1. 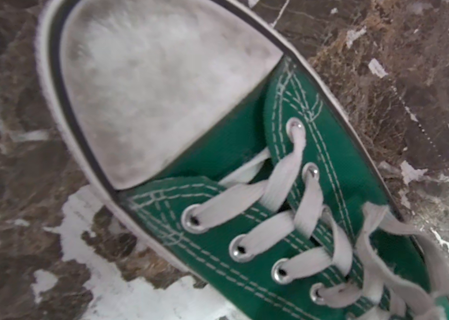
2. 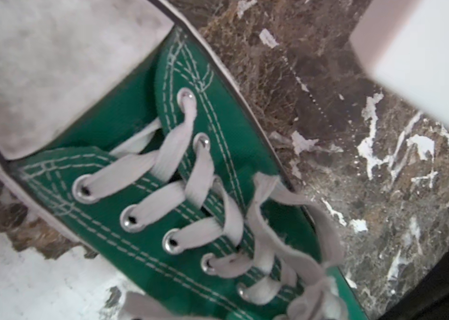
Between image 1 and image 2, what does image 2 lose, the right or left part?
left

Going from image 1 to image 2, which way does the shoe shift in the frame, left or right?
left

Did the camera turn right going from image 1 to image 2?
yes

